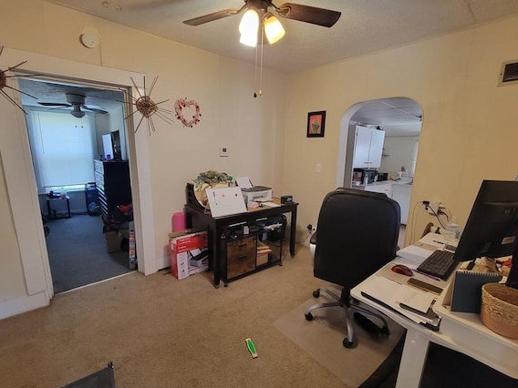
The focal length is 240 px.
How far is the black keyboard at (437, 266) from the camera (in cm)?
139.1
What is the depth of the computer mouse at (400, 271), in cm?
135.9
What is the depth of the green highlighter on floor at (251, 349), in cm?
172.7
